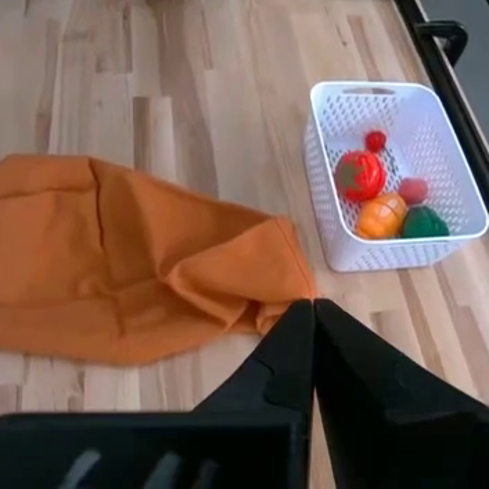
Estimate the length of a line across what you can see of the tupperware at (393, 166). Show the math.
Actual size ≈ 20.4 cm
Edges: (378, 82), (411, 267)
Apparent size = √((411 − 378)² + (267 − 82)²) = 188 px
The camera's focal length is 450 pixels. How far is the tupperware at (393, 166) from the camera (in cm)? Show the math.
Depth = focal length × actual size / apparent size = 450 × 20.4 / 188 = 48.8 cm
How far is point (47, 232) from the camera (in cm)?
41.0
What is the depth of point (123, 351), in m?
0.381
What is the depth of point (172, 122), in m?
0.522
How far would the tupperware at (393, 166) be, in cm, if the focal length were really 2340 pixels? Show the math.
Depth = focal length × actual size / apparent size = 2340 × 20.4 / 188 = 253.9 cm
